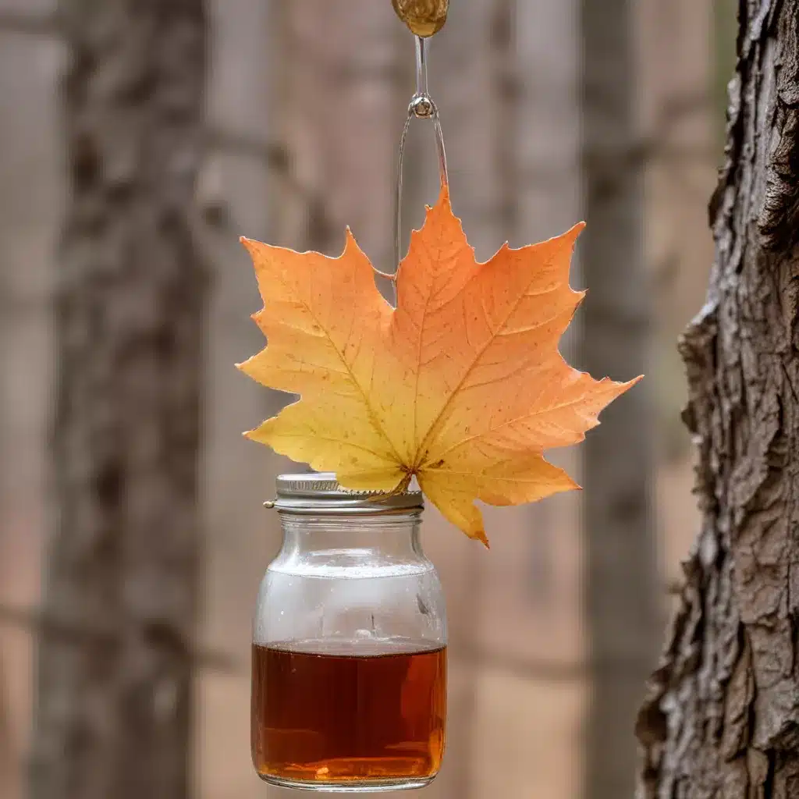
### Ignore everything else; how wide is the glass mason jar? (in millimetres) No need to be exact. Just the number.
79

### The maple leaf at [427, 367] less wide than 82mm? True or false?
false

### From end to end, how long is the metal jar lid? (in millimetres) No need to be exact. Just the number.
66

### how long is the glass mason jar
(in millimetres) No need to be exact. Just the number.
131

### I want to know how far the metal jar lid is from the camera. (in millimetres) No need to be exact. Just the number.
588

### The glass mason jar is how far from the camera? (in millimetres) No need to be exact. Just the number.
596

